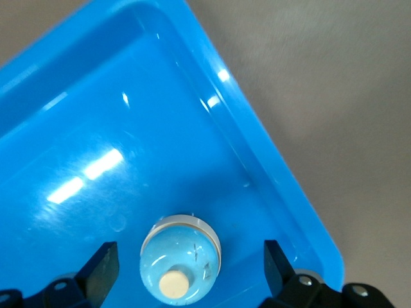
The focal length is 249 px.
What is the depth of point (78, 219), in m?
0.207
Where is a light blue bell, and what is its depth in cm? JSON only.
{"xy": [180, 264], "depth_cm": 17.0}
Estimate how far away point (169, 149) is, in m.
0.197
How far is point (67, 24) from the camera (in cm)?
15.5
